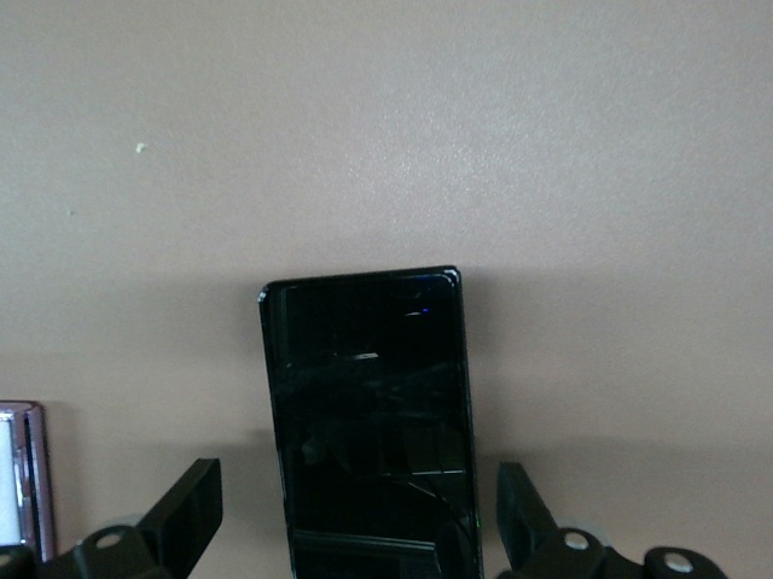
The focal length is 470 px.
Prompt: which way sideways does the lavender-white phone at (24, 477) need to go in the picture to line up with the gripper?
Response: Right

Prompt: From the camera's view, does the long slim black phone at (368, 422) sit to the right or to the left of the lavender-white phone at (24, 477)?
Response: Right

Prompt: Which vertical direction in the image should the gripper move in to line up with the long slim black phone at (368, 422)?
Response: Up

